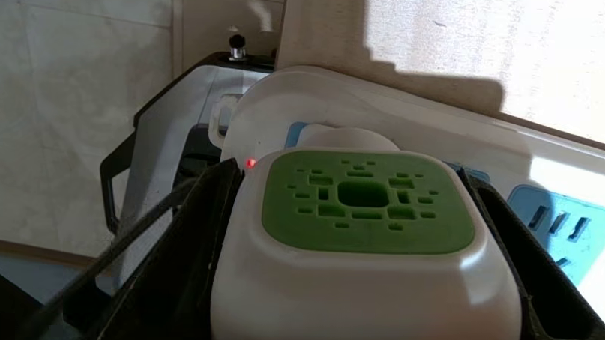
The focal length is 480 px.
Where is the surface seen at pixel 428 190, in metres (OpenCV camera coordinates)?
(0.023, 0.004, 0.089)

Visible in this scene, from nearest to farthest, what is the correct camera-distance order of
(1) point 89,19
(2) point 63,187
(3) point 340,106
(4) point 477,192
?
1. (4) point 477,192
2. (3) point 340,106
3. (1) point 89,19
4. (2) point 63,187

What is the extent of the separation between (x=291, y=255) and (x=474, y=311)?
0.03 m

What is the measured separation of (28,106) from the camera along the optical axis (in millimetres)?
1160

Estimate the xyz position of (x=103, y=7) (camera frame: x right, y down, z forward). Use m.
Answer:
(-0.417, -0.339, 1.037)

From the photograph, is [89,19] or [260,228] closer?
[260,228]

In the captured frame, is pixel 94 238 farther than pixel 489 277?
Yes

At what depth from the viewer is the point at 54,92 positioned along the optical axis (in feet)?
3.73

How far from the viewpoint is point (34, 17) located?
1059 millimetres

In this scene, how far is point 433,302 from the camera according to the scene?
2.77 inches

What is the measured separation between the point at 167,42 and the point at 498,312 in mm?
1075

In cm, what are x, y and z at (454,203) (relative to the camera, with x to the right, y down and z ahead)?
(2.7, 0.6, 8.5)

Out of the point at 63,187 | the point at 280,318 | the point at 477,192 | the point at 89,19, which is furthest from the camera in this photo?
the point at 63,187

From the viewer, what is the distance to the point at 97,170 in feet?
4.00

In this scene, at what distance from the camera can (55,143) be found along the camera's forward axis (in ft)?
3.93

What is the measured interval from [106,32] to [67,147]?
0.32 meters

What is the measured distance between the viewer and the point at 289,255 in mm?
73

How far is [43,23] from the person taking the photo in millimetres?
1063

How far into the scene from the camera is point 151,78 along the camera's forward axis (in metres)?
1.10

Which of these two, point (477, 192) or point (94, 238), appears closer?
point (477, 192)

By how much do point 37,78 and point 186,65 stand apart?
1.172 feet

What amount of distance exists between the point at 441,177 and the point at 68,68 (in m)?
1.18
